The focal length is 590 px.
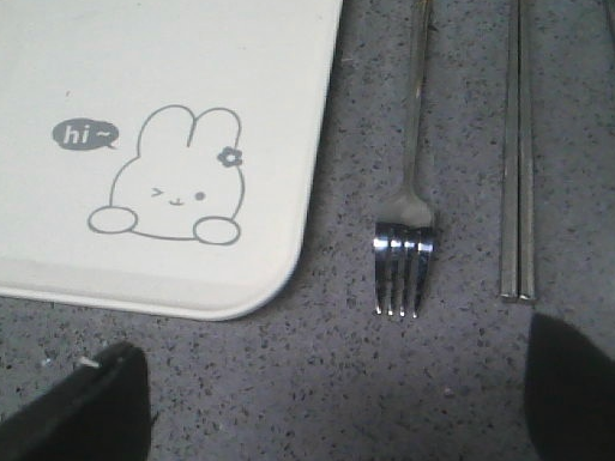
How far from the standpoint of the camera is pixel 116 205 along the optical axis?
268 mm

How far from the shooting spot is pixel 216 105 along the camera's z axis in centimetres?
28.8

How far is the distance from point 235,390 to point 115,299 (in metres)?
0.062

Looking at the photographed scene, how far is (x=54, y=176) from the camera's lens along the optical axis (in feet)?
0.909

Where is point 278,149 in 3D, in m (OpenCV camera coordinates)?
(-0.013, -0.038, 0.274)

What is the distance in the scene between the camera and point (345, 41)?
0.989 feet

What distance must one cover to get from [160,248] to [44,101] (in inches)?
4.08

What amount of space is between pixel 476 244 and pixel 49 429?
7.78 inches

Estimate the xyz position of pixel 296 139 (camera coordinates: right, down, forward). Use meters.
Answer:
(-0.005, -0.043, 0.276)

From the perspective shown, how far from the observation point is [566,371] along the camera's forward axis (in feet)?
0.324

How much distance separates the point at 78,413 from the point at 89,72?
0.249 metres

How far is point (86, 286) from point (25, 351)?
3.4 cm

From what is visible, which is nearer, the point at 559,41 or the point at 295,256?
the point at 295,256

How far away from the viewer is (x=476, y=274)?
0.797 feet

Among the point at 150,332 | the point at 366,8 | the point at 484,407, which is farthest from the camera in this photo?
the point at 366,8

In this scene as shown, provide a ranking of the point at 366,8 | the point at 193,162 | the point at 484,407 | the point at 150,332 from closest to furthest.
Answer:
the point at 484,407
the point at 150,332
the point at 193,162
the point at 366,8

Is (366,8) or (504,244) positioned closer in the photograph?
(504,244)

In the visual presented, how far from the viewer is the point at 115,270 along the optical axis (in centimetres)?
25.5

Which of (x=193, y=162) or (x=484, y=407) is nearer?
(x=484, y=407)

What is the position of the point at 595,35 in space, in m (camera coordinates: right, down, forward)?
(0.144, -0.098, 0.291)

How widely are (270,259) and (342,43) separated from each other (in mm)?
124

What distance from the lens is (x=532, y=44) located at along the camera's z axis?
29.2 centimetres

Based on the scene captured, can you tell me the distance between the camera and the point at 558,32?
11.57 inches
